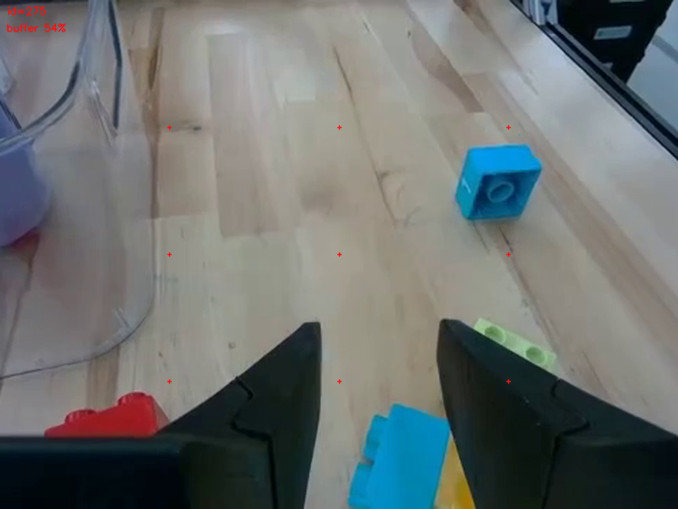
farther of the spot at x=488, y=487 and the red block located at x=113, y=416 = the red block located at x=113, y=416
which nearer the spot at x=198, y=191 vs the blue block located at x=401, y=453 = the blue block located at x=401, y=453
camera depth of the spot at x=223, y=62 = 33 cm
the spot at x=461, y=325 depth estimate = 10 cm
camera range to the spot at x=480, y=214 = 24 cm
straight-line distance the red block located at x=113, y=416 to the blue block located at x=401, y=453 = 9 cm
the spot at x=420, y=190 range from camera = 25 cm
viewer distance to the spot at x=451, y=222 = 24 cm
